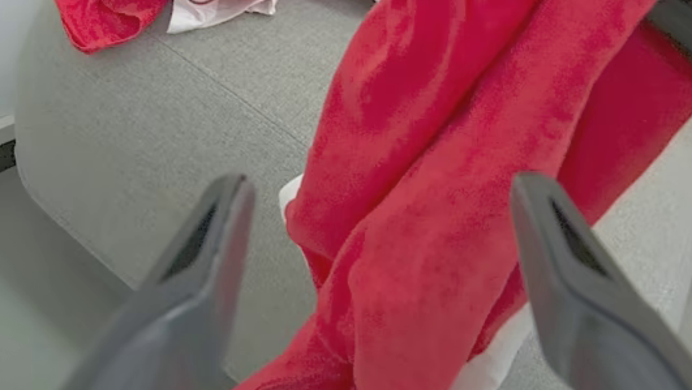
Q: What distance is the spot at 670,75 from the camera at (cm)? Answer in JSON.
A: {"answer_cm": 16.1}
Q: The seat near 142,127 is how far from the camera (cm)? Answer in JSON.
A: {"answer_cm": 47.0}
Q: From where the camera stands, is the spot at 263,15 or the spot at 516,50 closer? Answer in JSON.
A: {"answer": "spot at 516,50"}
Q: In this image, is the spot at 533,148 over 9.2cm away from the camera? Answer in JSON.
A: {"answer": true}
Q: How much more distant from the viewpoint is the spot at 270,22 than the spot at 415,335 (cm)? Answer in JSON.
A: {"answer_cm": 32.4}
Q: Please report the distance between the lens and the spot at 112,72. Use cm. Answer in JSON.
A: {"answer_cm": 47.4}
